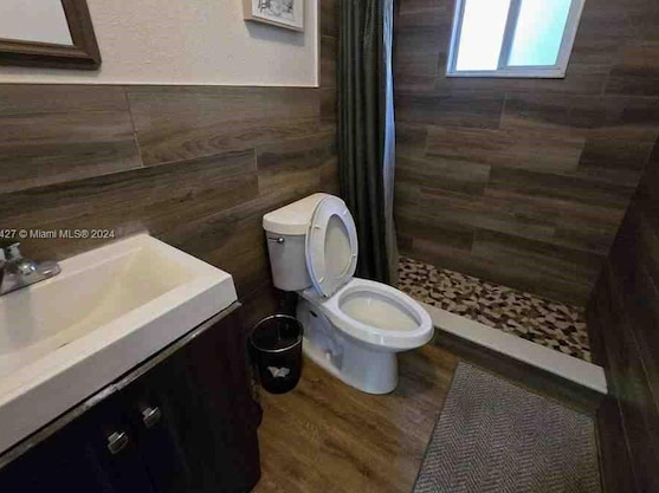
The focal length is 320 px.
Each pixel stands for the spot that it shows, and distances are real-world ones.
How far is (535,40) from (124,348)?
2293 millimetres

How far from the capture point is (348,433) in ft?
4.42

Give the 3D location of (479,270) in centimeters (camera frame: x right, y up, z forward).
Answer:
(109, -17, 226)

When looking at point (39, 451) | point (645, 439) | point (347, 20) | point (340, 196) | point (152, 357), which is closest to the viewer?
point (39, 451)

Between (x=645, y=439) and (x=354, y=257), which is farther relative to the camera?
(x=354, y=257)

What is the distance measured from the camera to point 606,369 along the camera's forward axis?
1432 mm

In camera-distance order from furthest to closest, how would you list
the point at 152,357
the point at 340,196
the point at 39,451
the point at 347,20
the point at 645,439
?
the point at 340,196
the point at 347,20
the point at 645,439
the point at 152,357
the point at 39,451

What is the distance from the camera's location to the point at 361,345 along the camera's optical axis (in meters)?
1.34

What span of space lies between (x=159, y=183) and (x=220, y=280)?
1.53 ft

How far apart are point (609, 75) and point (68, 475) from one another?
2.43m

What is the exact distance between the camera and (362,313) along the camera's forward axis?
1.57 m

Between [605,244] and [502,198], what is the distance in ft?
1.98

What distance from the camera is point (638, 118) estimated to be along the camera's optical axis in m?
1.52

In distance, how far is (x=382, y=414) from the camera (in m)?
1.41

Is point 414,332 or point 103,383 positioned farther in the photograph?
point 414,332

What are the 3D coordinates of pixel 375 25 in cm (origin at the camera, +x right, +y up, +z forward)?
(22, 104, 144)

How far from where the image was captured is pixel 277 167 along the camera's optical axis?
1407 millimetres

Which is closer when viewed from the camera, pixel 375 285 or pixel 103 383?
pixel 103 383

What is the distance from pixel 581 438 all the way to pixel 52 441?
69.8 inches

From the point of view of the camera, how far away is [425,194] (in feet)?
7.42

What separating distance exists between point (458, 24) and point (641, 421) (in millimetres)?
2026

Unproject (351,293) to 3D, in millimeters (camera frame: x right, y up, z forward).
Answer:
(115, -232, 1572)

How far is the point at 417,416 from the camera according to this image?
4.62 feet
